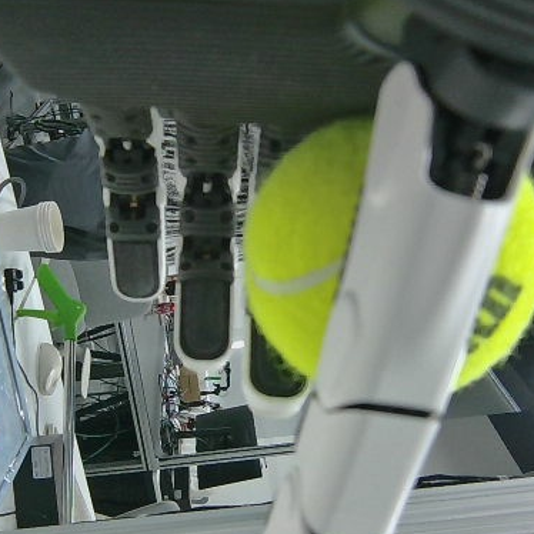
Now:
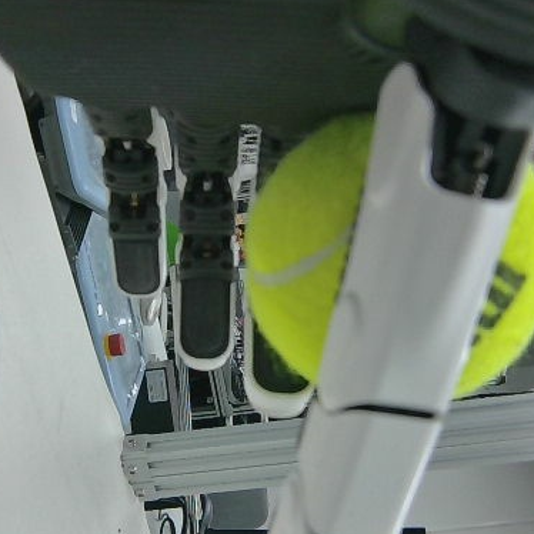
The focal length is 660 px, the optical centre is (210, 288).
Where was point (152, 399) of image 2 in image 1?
[36, 474]
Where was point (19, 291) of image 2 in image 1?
out of view
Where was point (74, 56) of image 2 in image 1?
on the gripper
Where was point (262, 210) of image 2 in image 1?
moved
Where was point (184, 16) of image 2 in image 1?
on the gripper
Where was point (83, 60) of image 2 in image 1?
on the gripper
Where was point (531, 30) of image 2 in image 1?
on the gripper
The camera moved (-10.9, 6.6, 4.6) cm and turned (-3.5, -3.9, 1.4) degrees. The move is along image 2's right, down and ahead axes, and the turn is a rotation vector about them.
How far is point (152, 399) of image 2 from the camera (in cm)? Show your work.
Match in image 1: (36, 474)
Lens distortion: small
Corrected for the turn = (36, 474) rotated by (3.5, 3.9, -1.4) degrees = (89, 432)
Parallax in x = 89 − 152 = -63 px
Pixels from centre = 89 − 210 = -121 px
Depth = (focal length × move right − pixels from centre × move ahead) ÷ parallax = (660 × (-10.9) − (-121) × 4.6) ÷ (-63) = (-7194 − (-556.6)) ÷ (-63) = -6637.4 ÷ (-63) = 105.4 cm
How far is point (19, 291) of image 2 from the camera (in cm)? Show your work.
Match in image 1: out of view, so can't triangulate
Depth by eye ≈ 45.3 cm
